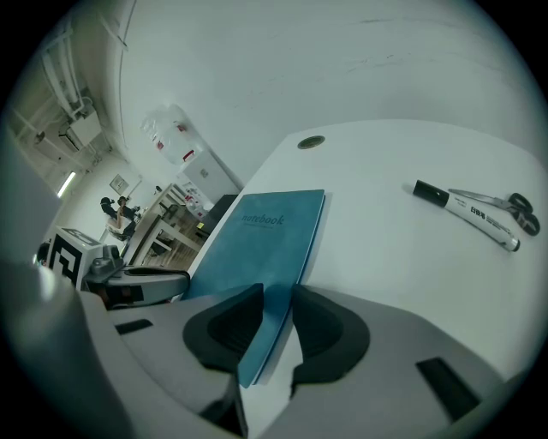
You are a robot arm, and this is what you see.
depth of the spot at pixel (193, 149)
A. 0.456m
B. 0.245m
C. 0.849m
C
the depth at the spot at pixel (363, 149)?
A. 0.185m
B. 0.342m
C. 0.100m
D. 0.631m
A
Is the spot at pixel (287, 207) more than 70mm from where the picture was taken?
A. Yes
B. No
A
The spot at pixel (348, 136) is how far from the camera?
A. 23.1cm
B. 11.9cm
A
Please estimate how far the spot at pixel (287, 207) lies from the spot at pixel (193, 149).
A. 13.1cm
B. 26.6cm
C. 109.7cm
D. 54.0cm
C
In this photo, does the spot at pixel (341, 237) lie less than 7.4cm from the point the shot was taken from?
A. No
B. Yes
A
